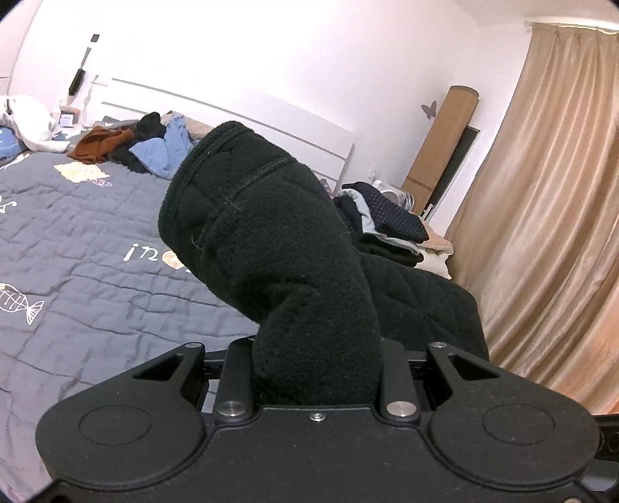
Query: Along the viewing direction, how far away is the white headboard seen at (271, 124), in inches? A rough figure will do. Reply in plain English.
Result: In camera coordinates, the white headboard seen at (271, 124) has a depth of 66 inches.
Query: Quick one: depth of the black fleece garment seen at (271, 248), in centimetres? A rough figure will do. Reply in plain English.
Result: Looking through the camera, the black fleece garment seen at (271, 248) is about 8 centimetres away.
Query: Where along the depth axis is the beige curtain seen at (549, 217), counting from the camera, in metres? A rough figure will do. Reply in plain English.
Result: From the lens, the beige curtain seen at (549, 217) is about 1.07 metres away.
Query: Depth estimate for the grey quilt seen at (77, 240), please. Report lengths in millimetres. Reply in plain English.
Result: The grey quilt seen at (77, 240) lies at roughly 448 millimetres from the camera.
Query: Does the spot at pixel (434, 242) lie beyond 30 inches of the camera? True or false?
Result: True
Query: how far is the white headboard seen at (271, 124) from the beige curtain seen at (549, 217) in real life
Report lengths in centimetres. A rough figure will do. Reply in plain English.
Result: Measured in 3D, the distance from the beige curtain seen at (549, 217) to the white headboard seen at (271, 124) is 168 centimetres.
